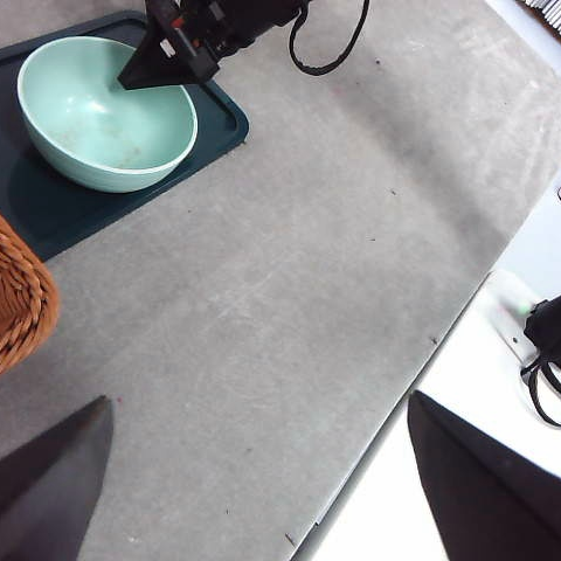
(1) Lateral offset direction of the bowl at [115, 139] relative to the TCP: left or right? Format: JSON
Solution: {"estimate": "left"}
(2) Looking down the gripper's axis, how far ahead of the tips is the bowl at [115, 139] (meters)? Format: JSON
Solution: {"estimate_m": 0.329}
